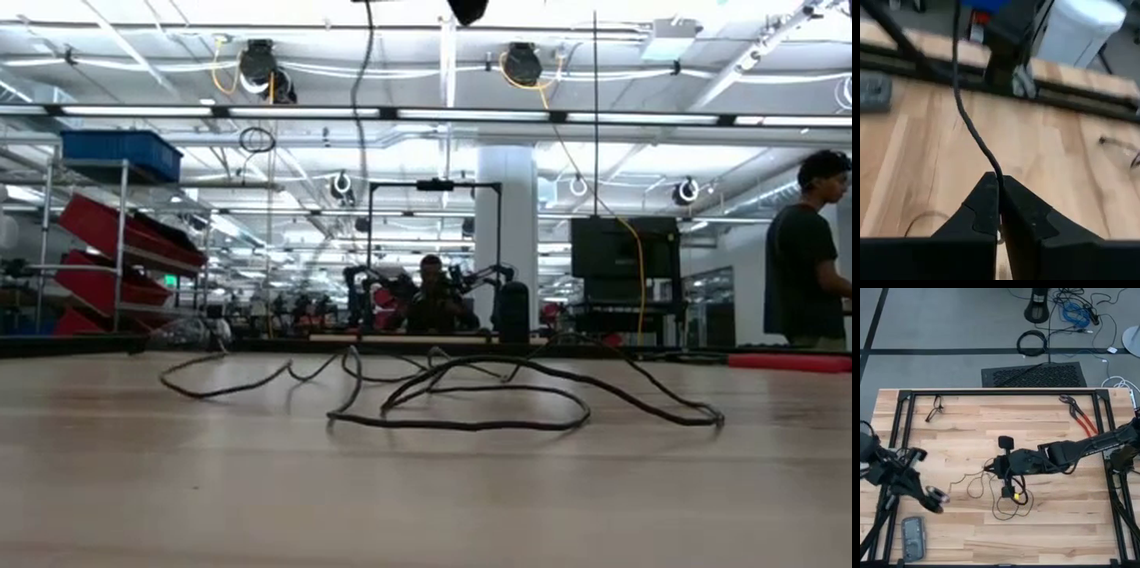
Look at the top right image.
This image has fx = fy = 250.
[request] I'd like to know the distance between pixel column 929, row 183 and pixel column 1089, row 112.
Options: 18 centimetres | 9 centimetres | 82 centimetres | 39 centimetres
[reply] 39 centimetres
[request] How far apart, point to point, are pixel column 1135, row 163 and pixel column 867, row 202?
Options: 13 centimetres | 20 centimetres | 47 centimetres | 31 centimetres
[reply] 47 centimetres
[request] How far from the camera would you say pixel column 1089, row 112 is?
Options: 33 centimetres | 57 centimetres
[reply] 57 centimetres
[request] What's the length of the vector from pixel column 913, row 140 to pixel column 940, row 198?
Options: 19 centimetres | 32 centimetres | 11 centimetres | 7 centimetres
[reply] 11 centimetres
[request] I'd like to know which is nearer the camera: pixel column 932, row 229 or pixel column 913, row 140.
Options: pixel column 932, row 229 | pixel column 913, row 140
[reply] pixel column 932, row 229
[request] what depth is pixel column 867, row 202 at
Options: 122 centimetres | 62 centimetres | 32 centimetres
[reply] 32 centimetres
